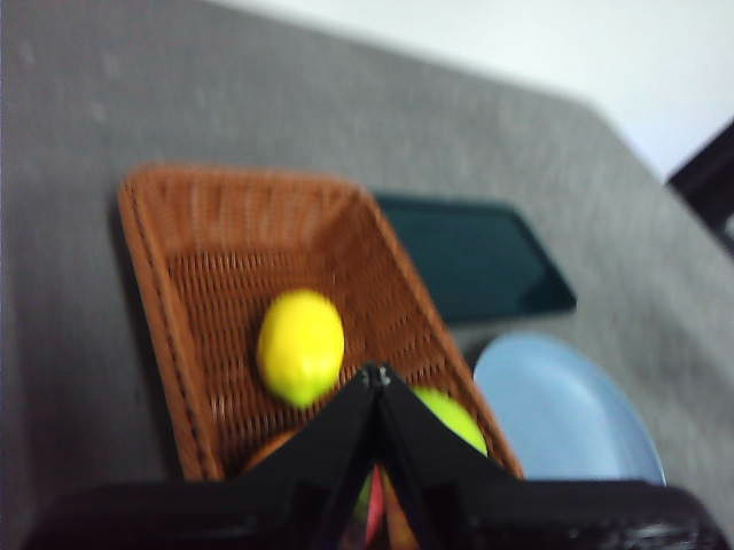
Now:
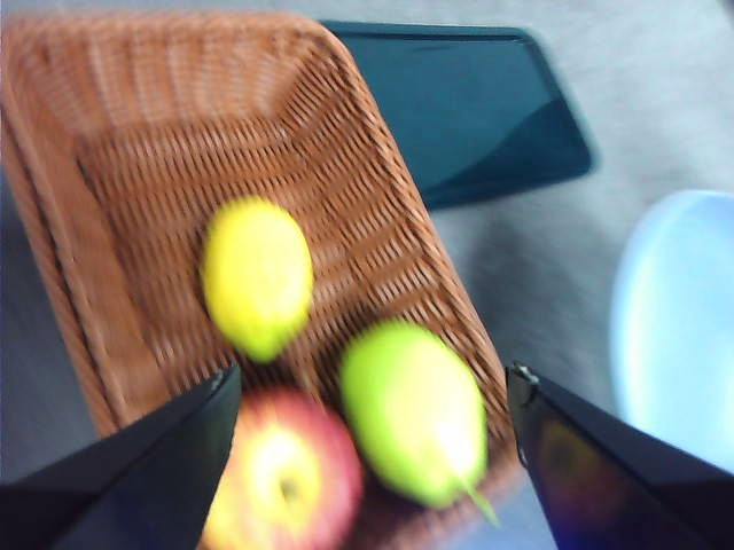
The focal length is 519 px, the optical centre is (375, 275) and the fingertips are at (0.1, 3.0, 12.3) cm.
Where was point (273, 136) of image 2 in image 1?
[314, 260]
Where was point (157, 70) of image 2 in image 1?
[235, 207]
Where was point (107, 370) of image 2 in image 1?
[192, 398]
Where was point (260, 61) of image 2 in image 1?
[309, 208]
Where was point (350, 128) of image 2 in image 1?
[376, 255]
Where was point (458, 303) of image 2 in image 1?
[466, 383]
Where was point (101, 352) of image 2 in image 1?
[189, 385]
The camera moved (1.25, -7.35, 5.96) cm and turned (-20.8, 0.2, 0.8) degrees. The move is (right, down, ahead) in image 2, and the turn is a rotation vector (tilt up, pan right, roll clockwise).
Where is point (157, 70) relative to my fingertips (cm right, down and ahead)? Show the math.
Match in image 1: (235, 207)
Lens distortion: small
With the camera's turn undone = (235, 207) rotated by (20.8, -0.2, -0.8) degrees = (213, -2)
Disparity in y = -2 − 70 = -72 px
Pixels from centre = -2 − 275 = -277 px
Depth = (focal length × move down − pixels from centre × move ahead) / disparity = (519 × (-7.35) − (-277) × 5.96) / (-72) = (-3814.65 − (-1650.92)) / (-72) = -2163.73 / (-72) = 30.1 cm
Right of the camera = (x − centre x) × depth / focal length = (157 − 375) × 30.1 / 519 = -12.6 cm
Down from the camera = (y − centre y) × depth / focal length = (70 − 275) × 30.1 / 519 = -11.9 cm
Offset = (right, down, depth) − fingertips = (-12.6, -11.9, 30.1) − (0.1, 3.0, 12.3) = (-12.7, -14.9, 17.8) cm
Is that point where the fingertips would close? no
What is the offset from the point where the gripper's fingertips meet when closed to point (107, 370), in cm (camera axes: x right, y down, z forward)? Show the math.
Match in image 1: (192, 398)
Lens distortion: small
With the camera's turn undone = (192, 398) rotated by (20.8, -0.2, -0.8) degrees = (194, 210)
Disparity in y = 210 − 370 = -160 px
Pixels from centre = 210 − 275 = -65 px
Depth = (focal length × move down − pixels from centre × move ahead) / disparity = (519 × (-7.35) − (-65) × 5.96) / (-160) = (-3814.65 − (-387.4)) / (-160) = -3427.25 / (-160) = 21.4 cm
Right of the camera = (x − centre x) × depth / focal length = (107 − 375) × 21.4 / 519 = -11.1 cm
Down from the camera = (y − centre y) × depth / focal length = (370 − 275) × 21.4 / 519 = 3.9 cm
Offset = (right, down, depth) − fingertips = (-11.1, 3.9, 21.4) − (0.1, 3.0, 12.3) = (-11.2, 0.9, 9.1) cm
Is that point where the fingertips would close? no
